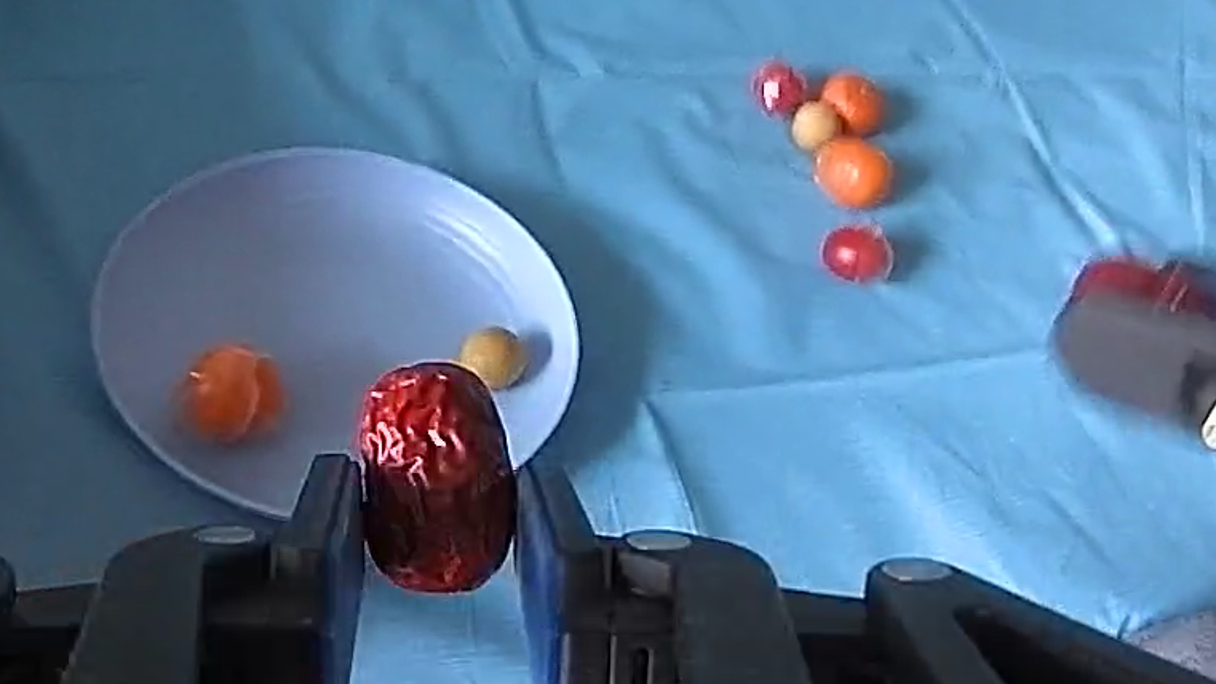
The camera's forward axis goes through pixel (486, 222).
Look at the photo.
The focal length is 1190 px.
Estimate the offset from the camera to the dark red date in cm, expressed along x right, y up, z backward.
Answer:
(-0.2, -2.9, -14.0)
